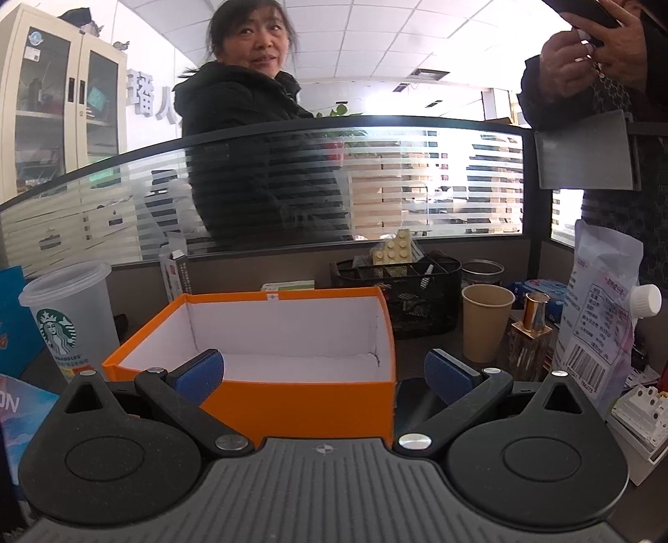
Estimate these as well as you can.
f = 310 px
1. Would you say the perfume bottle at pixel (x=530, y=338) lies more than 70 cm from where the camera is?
no
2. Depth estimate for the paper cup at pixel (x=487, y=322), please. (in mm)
Approximately 366 mm.
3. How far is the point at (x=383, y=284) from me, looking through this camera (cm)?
Approximately 45.5 cm.
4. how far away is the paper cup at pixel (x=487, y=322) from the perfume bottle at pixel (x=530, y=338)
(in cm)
They're about 8.4 cm apart.
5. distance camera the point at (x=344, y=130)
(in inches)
Somewhere near 19.3 in.
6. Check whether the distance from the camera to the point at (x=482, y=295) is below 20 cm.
no
